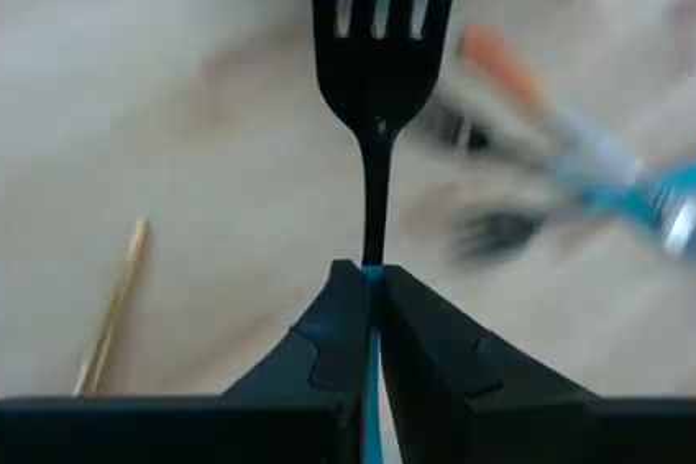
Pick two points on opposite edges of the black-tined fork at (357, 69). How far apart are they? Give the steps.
True size ≈ 2.4 cm
Edge pixels: (317, 62), (433, 83)
Apparent size = sqrt((433 - 317)^2 + (83 - 62)^2) = 118 px
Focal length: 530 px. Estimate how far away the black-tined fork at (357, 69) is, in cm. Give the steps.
Depth = focal length * true size / apparent size = 530 * 2.4 / 118 = 10.8 cm
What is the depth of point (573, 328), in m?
0.267
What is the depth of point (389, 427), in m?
0.238
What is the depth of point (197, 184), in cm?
23.8
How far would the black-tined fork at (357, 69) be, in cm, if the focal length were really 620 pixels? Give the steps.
Depth = focal length * true size / apparent size = 620 * 2.4 / 118 = 12.6 cm
